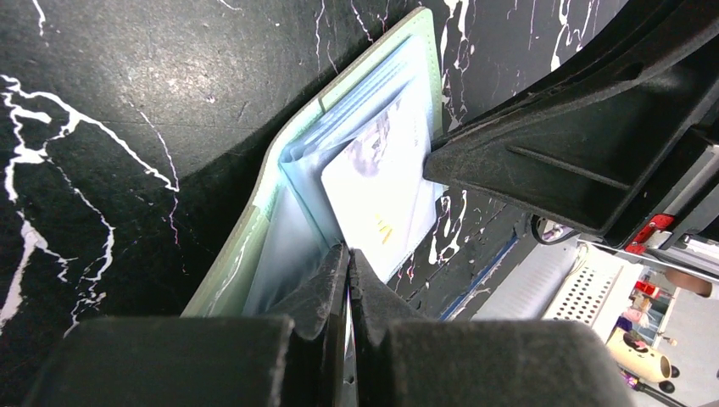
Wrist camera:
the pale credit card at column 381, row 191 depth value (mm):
147
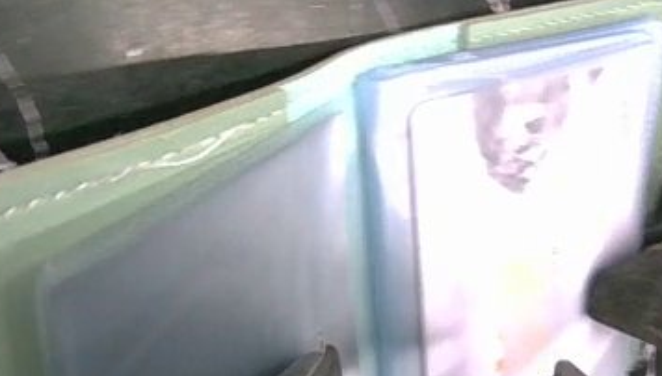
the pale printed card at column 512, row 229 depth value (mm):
157
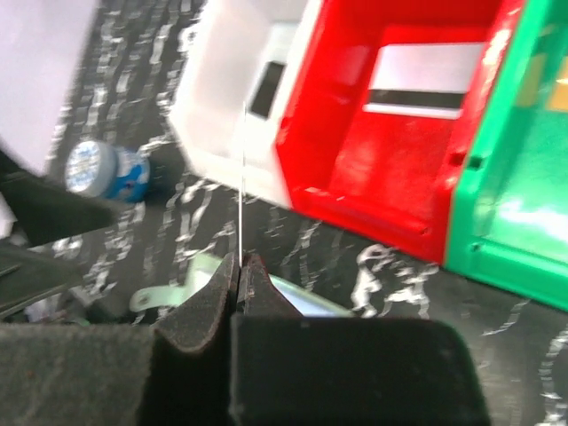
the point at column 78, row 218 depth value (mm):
298
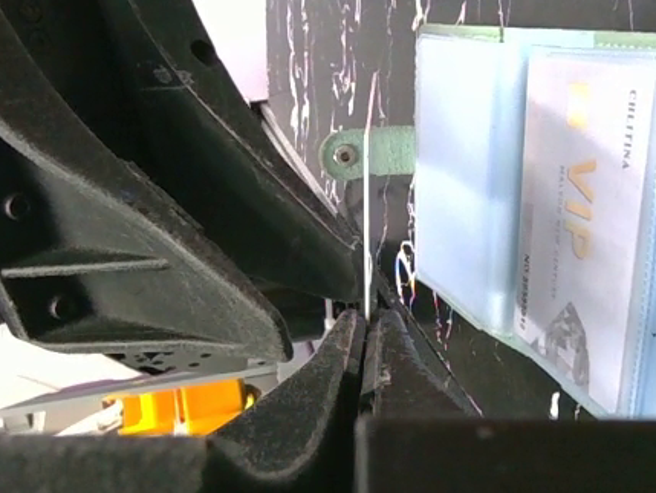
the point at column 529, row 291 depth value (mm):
198
